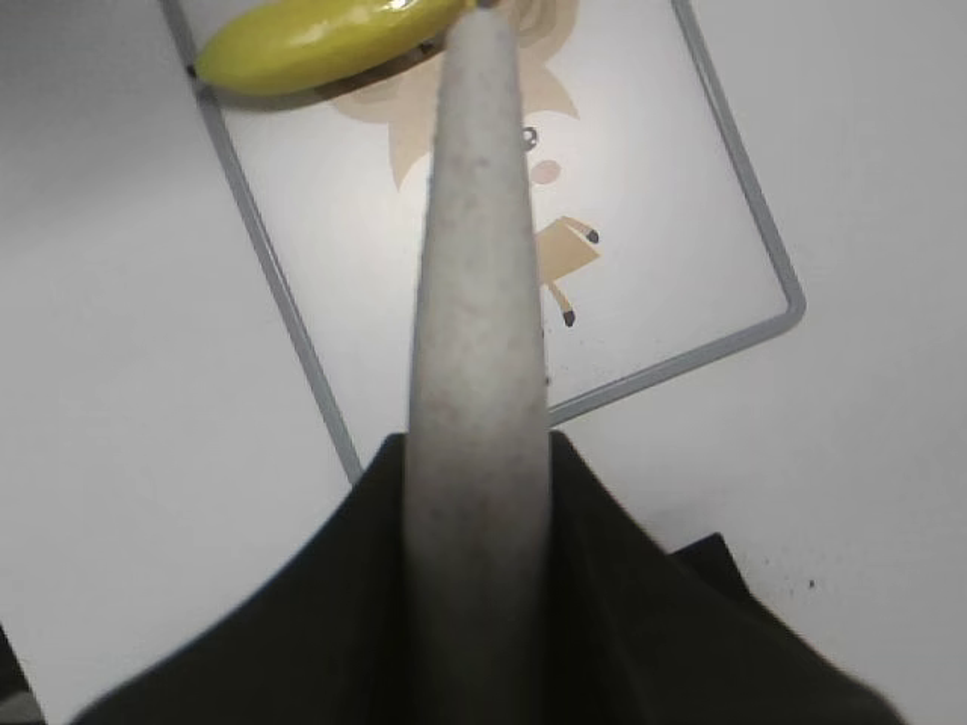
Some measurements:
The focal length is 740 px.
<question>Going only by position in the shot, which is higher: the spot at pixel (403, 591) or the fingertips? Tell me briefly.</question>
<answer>In the shot, the fingertips appear higher than the spot at pixel (403, 591).</answer>
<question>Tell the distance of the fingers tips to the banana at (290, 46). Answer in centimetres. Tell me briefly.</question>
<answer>The gap is 25.6 cm.</answer>
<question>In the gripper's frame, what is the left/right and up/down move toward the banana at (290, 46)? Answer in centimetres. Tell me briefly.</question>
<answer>Move 7.5 cm left and 5.4 cm up.</answer>
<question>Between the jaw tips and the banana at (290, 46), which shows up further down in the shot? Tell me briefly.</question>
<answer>The jaw tips are further down in the shot.</answer>
